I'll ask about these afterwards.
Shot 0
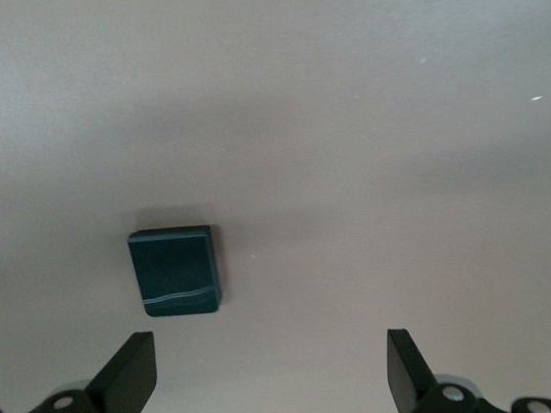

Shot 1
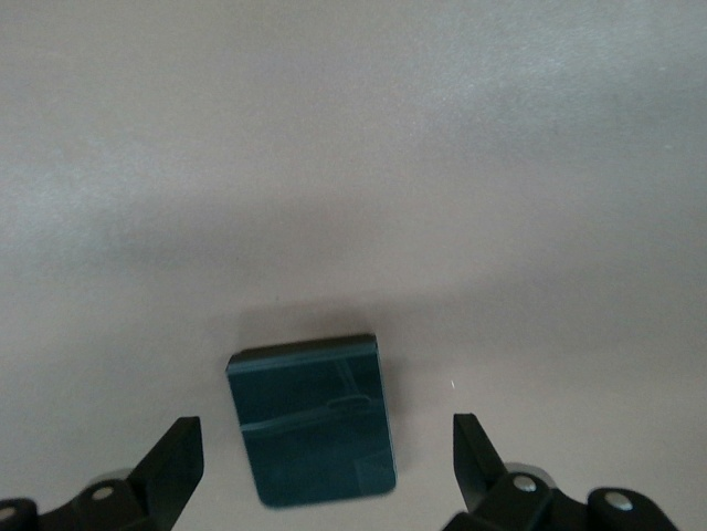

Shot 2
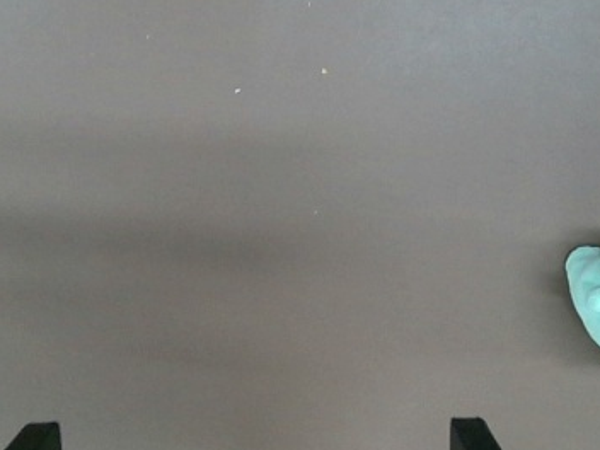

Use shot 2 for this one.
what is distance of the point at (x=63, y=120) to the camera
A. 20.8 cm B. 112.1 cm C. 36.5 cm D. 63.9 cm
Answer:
D
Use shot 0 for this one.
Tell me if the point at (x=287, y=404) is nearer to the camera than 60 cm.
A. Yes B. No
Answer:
A
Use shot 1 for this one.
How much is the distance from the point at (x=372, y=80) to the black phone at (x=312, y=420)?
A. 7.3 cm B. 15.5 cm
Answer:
B
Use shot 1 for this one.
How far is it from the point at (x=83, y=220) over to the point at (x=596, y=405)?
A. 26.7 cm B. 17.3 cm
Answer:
A
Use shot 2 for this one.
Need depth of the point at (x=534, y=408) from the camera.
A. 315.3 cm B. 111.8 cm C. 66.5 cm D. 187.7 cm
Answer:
C
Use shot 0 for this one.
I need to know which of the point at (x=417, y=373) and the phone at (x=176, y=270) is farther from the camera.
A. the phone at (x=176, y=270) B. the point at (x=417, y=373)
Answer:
A
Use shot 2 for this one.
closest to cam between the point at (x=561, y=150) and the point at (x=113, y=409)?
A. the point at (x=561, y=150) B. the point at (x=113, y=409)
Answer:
A
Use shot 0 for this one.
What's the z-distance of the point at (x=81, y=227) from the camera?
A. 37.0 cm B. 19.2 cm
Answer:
A
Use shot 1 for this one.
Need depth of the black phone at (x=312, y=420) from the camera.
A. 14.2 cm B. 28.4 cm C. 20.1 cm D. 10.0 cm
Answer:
C
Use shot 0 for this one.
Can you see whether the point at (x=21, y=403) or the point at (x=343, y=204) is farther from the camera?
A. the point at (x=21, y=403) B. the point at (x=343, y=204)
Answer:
A
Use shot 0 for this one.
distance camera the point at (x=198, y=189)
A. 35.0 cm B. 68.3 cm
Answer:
A
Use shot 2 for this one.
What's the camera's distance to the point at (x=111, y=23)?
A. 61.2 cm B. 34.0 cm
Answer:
A
